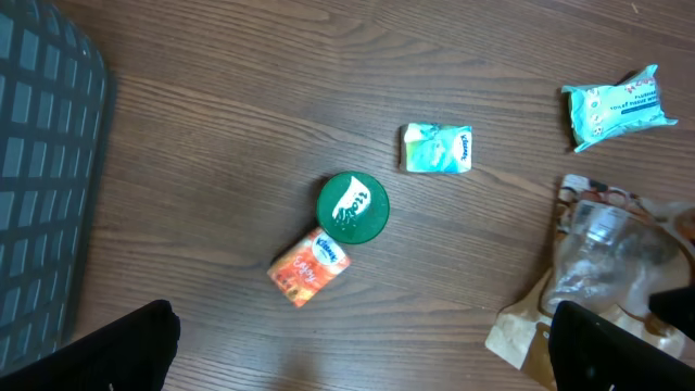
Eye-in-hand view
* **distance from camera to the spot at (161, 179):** 37.2 centimetres
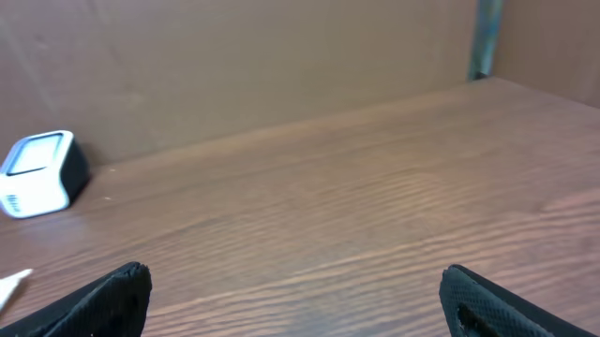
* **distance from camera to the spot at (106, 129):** 56.6 centimetres
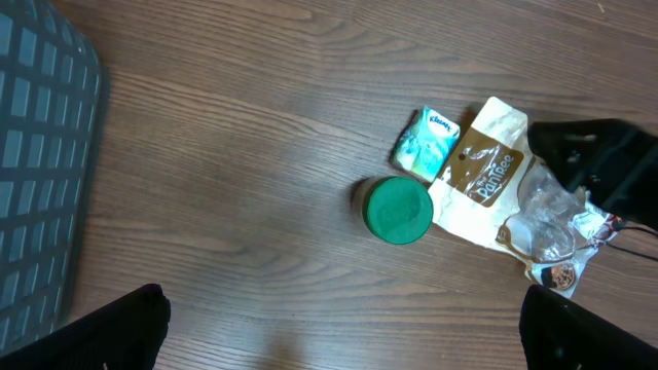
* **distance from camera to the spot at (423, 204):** 31.8 centimetres
